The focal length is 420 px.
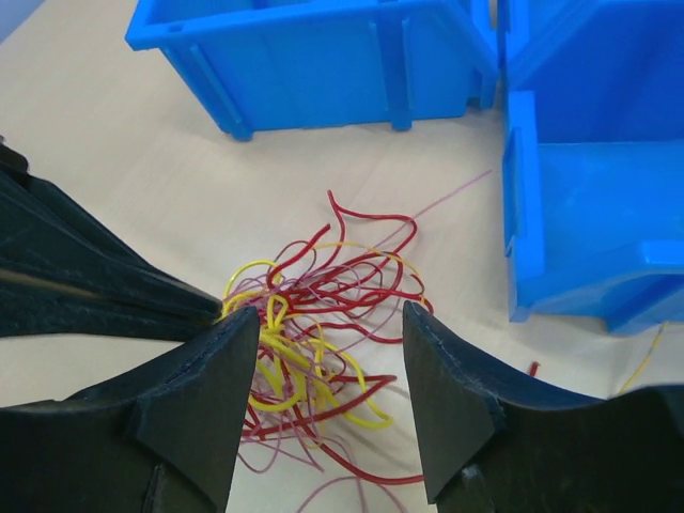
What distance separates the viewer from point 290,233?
321 mm

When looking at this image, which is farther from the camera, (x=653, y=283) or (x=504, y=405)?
(x=653, y=283)

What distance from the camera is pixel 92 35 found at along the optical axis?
0.476 metres

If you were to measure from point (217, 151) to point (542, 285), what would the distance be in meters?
0.285

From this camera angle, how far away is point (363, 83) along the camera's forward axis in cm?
30.2

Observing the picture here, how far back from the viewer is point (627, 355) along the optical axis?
243mm

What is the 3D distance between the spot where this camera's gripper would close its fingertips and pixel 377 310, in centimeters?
13.8

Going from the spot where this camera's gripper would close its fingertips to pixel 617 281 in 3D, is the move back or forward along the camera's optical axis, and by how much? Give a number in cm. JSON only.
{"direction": "forward", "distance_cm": 2.1}

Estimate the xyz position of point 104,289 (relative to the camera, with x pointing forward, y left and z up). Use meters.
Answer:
(0.110, 0.063, -0.008)

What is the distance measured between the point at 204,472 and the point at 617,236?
0.906 ft

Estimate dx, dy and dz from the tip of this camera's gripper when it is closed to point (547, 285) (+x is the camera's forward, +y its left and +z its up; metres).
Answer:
(0.051, -0.102, 0.007)

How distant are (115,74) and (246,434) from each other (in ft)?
1.291

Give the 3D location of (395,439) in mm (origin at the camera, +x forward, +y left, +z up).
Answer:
(251, -31, -108)

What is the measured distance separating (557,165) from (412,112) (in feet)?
0.360

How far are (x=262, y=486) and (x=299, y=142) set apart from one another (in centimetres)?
25.6

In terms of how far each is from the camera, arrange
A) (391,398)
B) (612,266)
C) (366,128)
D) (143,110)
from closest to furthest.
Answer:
1. (612,266)
2. (391,398)
3. (366,128)
4. (143,110)

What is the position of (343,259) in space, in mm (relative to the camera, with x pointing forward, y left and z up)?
(303, 0, 0)

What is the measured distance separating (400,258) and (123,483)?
24.4 centimetres

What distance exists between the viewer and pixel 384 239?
0.991ft

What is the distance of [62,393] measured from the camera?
12.10 inches

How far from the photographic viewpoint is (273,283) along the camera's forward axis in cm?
29.4

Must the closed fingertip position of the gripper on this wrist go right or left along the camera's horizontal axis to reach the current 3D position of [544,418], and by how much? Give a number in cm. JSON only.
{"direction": "right", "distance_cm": 2.6}

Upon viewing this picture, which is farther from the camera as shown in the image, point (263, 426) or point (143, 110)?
point (143, 110)

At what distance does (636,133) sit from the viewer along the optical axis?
27.7cm

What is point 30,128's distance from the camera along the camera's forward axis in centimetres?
43.3

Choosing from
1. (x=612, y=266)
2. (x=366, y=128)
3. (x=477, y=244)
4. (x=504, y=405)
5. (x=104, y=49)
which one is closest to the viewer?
(x=504, y=405)
